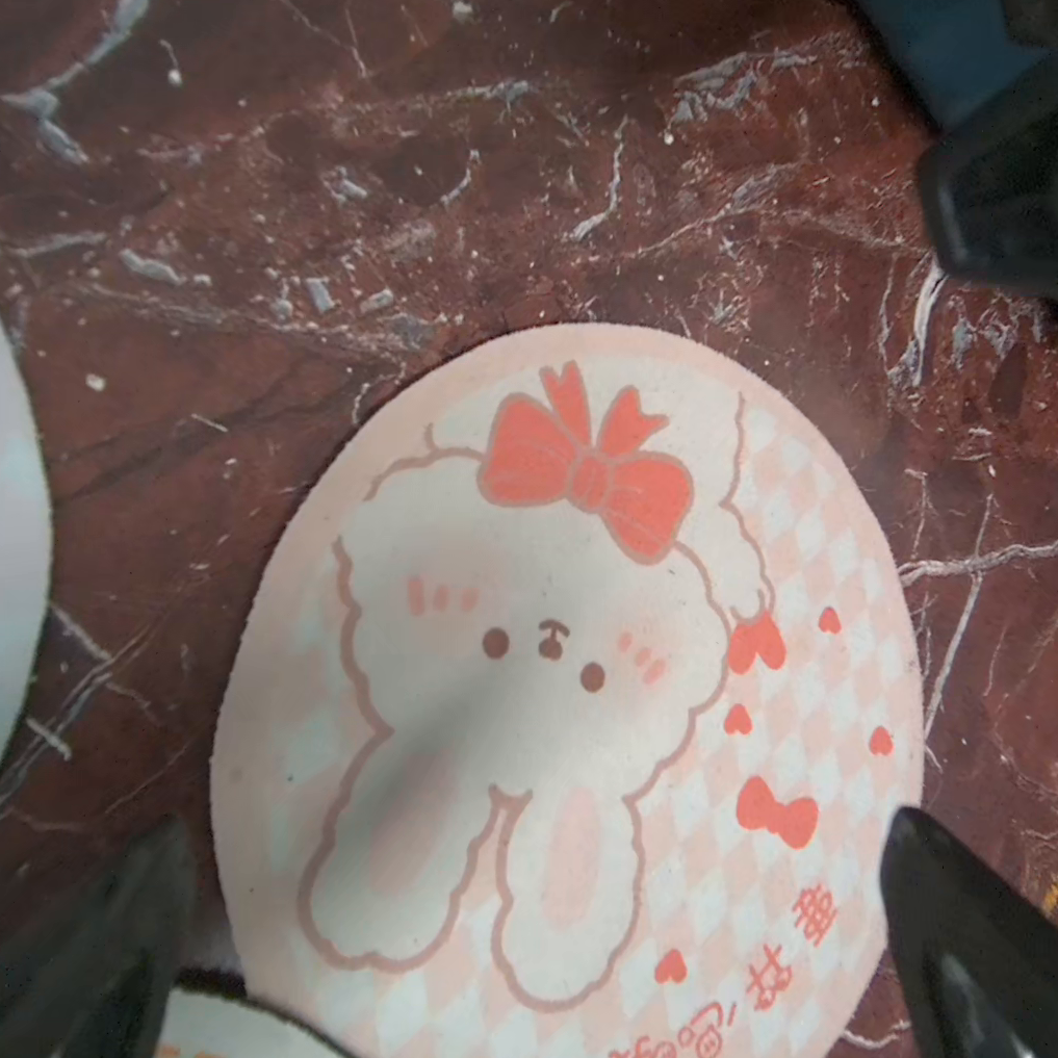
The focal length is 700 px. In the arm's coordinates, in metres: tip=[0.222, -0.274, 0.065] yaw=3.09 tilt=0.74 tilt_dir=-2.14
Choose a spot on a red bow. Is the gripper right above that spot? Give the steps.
Red bow: at (531, 456)
Spot straight below the gripper: (429, 746)
Gap right in the picture: about 0.022 m
Gap up in the picture: about 0.056 m
Picture right, in the arm's axes = (cos(yaw), sin(yaw)) = (cos(3.09), sin(3.09)) = (-0.999, 0.052)
Picture up, in the arm's axes = (-sin(yaw), cos(yaw)) = (-0.052, -0.999)
Move = gap right * picture right + gap up * picture up = 0.022 * (-0.999, 0.052) + 0.056 * (-0.052, -0.999) = (-0.025, -0.055) m
Goal = tip + move = (0.222, -0.274) + (-0.025, -0.055) = (0.197, -0.329) m
Distance to move = sqrt((-0.025)^2 + (-0.055)^2) = 0.060 m
Lined up (within 0.02 m)? 0.060 >= 0.02, so no
